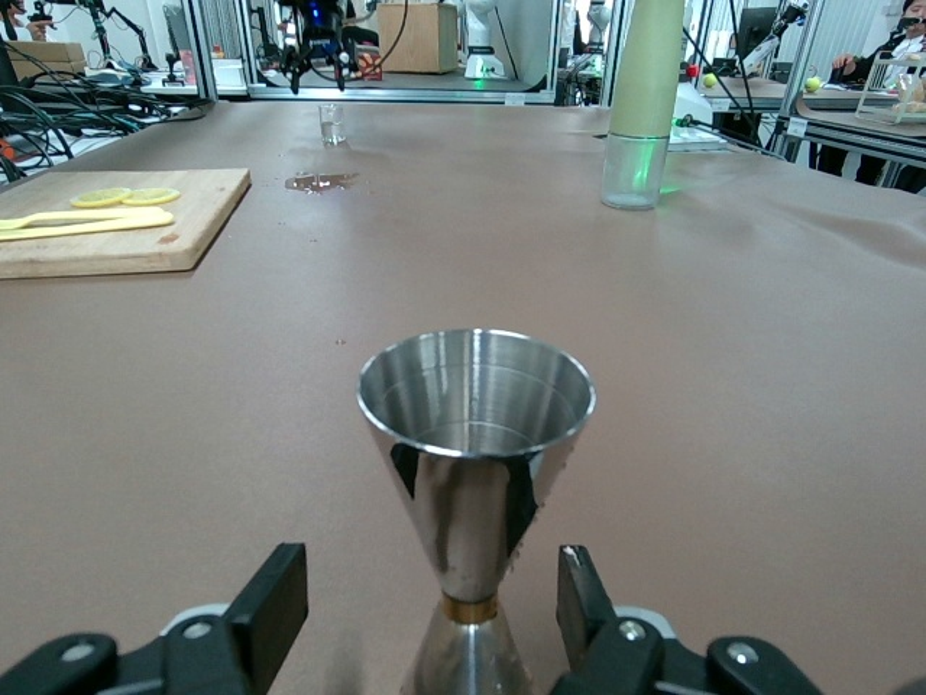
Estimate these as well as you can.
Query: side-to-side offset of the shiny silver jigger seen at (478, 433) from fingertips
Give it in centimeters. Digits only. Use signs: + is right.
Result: +1.3
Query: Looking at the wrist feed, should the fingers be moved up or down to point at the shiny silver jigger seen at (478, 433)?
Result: up
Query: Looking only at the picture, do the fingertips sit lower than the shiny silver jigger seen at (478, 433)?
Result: yes
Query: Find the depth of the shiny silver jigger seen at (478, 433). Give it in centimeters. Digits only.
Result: 12.7
